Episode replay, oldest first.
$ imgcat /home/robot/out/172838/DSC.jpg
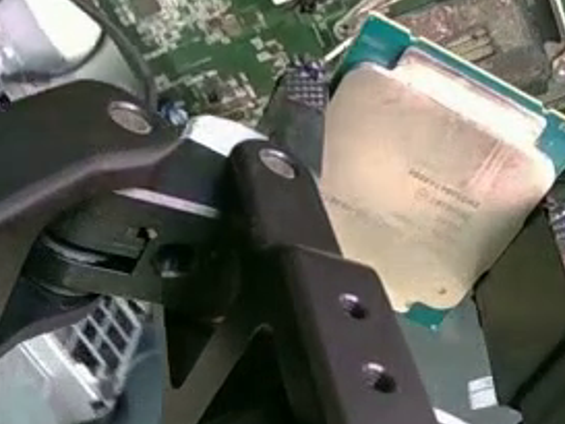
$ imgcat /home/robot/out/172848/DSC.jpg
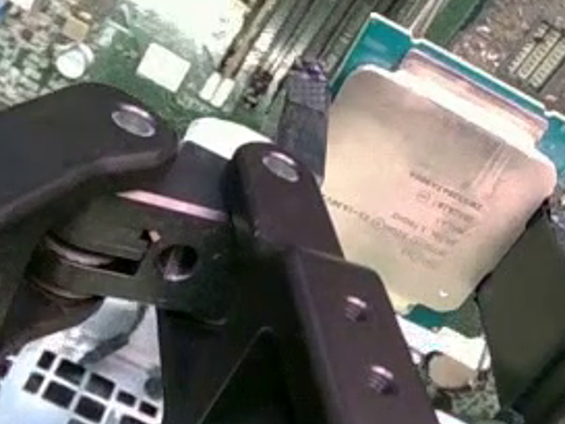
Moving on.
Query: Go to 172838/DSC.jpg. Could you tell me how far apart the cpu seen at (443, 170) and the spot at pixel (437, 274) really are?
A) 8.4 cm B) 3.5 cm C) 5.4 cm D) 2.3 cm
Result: D
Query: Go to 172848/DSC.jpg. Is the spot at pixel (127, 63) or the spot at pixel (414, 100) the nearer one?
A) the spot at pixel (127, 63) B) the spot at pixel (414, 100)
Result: B
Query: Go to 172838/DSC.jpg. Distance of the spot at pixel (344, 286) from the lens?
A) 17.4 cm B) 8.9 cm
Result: B
